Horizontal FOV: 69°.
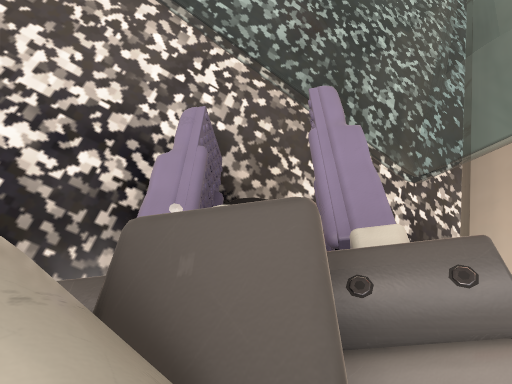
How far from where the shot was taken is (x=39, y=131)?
148 millimetres

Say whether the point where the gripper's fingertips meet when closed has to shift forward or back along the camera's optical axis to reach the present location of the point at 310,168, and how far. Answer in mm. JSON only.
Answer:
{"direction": "forward", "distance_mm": 46}

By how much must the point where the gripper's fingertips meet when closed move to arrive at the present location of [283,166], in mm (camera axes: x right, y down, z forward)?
(12, 14, 39)

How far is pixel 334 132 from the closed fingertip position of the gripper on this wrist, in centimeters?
4.5

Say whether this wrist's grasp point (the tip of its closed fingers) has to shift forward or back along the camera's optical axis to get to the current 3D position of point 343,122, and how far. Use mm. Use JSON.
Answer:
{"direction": "back", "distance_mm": 32}

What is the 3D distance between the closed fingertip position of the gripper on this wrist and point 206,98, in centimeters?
4.6

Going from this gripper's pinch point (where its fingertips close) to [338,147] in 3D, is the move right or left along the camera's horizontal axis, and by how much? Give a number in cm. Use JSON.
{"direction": "right", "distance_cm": 2.2}

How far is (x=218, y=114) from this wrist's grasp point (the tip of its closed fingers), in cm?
4.0

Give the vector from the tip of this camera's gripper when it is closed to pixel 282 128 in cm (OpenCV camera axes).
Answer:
(1.2, -0.7, 4.7)

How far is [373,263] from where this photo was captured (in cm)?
7.1

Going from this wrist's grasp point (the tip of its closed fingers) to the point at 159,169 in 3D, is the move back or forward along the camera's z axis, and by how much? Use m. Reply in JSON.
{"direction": "back", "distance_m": 0.034}

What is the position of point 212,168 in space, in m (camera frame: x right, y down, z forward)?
(-0.017, -0.009, 0.143)

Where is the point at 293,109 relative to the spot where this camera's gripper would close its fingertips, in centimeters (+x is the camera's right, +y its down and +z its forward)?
(1.8, -1.9, 5.5)

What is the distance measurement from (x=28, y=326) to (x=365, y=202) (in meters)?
0.081

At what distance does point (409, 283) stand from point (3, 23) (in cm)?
18.1

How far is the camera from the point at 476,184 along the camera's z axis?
1.215 feet

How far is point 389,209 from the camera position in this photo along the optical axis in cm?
9.2

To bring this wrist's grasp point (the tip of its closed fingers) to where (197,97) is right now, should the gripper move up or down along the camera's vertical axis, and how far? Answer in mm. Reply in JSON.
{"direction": "up", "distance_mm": 19}

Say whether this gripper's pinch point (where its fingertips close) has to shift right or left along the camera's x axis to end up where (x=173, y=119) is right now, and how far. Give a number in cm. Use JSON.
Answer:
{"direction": "left", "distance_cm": 4.1}
